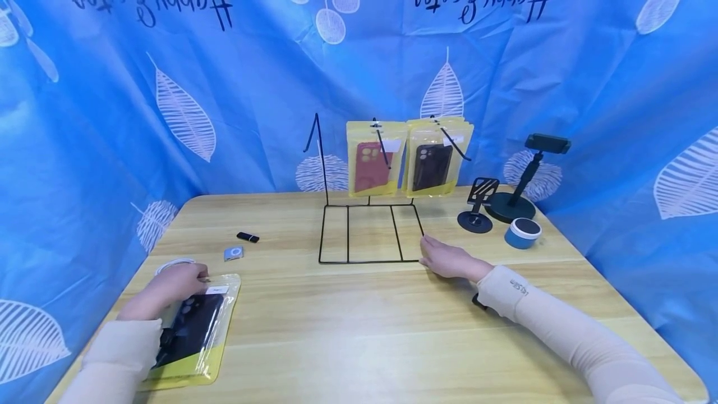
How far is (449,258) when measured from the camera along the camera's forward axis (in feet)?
1.63

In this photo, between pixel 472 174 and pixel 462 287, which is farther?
pixel 472 174

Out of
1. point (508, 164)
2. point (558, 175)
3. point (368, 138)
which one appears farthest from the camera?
point (508, 164)

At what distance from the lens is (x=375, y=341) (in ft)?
1.49

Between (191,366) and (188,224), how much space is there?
1.286 feet

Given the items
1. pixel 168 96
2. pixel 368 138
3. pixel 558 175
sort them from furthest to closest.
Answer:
1. pixel 558 175
2. pixel 168 96
3. pixel 368 138

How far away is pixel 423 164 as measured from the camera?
1.870ft

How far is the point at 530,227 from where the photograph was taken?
0.61 meters

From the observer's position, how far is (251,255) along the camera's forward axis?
604 mm

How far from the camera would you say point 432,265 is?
530mm

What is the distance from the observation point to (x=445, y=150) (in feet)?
1.78

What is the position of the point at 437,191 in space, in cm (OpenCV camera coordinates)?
(19.0, -2.9, 63.4)

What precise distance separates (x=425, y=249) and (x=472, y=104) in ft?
1.38

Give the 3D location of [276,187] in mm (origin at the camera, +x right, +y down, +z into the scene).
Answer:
(-249, -50, 785)

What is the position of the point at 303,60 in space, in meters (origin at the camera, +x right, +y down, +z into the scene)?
(-0.114, -0.318, 0.525)

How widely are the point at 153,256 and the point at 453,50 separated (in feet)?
2.79

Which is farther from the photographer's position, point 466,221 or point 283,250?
point 466,221

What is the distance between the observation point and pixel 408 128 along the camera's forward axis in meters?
0.51

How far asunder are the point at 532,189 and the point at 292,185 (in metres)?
0.72

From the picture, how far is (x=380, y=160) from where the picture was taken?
55.5 cm

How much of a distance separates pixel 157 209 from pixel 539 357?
871mm

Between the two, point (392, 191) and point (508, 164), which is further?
point (508, 164)

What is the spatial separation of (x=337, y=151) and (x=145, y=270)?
21.29 inches
